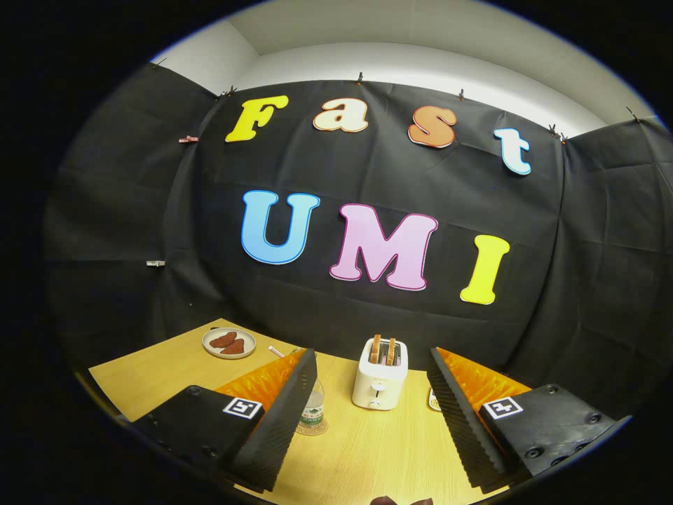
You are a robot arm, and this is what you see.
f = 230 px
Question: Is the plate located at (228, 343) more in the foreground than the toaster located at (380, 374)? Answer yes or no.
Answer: no

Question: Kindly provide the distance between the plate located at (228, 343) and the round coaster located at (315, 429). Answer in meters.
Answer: 0.489

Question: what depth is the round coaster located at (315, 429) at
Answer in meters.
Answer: 0.365

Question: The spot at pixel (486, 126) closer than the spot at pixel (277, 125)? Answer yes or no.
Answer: yes

